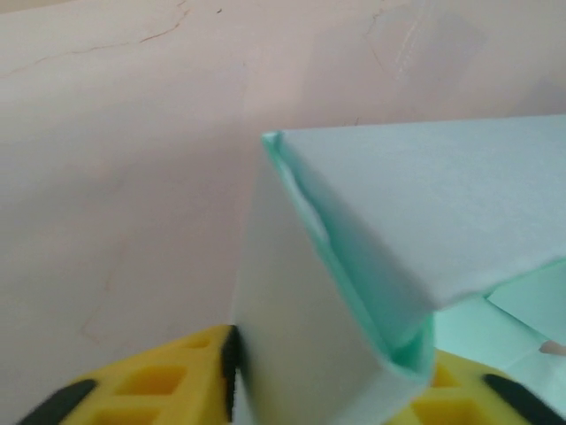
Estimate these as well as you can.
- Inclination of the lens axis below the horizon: 58 degrees
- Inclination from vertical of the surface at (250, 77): 90 degrees
